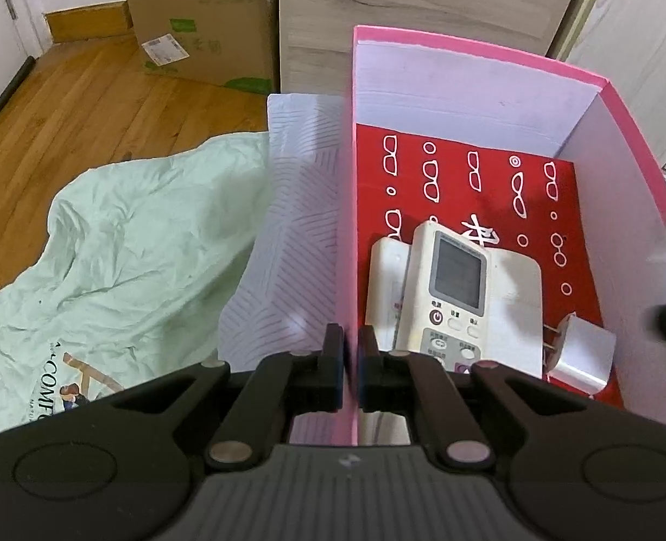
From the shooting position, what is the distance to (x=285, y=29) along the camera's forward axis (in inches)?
22.93

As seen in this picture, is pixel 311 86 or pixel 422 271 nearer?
pixel 422 271

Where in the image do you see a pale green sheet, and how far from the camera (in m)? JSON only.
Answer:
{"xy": [125, 242], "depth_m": 0.618}

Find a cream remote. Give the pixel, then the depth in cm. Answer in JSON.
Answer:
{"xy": [451, 296], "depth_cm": 21.0}

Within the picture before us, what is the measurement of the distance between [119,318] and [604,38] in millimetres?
872

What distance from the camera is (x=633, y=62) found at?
47.0cm

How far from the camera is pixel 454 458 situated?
2.33 inches

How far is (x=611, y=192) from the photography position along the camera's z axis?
0.809 ft

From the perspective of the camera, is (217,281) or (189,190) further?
(189,190)

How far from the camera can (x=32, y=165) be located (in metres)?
0.71

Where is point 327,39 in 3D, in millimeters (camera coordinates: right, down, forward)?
(-12, -380, 595)

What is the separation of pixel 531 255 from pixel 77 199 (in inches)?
26.89

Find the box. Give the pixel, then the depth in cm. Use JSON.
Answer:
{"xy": [630, 133], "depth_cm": 22.0}

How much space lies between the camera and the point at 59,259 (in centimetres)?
54.5

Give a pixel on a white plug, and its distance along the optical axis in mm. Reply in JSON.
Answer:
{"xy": [584, 353], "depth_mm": 219}

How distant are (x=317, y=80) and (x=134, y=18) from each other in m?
0.46

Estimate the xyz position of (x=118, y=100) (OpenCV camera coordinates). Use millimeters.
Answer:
(-517, -395, 807)

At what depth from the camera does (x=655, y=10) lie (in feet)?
1.22

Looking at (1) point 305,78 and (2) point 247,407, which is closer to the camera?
(2) point 247,407

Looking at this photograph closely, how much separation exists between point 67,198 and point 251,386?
27.12 inches

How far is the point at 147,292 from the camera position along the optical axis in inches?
22.87
